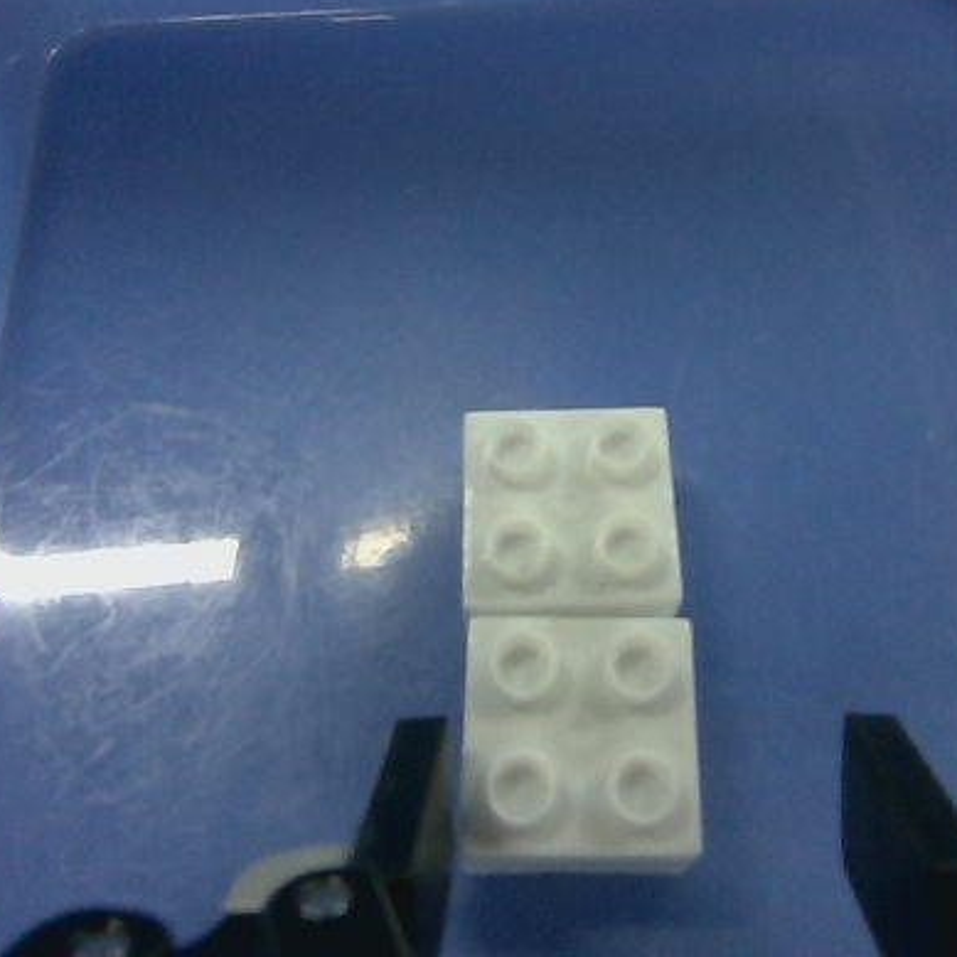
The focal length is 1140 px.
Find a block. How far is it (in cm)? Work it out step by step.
Pixel: (581, 712)
Opposite edges: (581, 618), (581, 869)
Size in pixels = 869 - 618 = 251 px
Actual size ~ 3.3 cm
Depth = focal length * actual size / size in pixels = 1140 * 3.3 / 251 = 15.0 cm
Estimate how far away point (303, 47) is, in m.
0.244
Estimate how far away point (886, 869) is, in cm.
13.5
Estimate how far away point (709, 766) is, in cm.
17.3
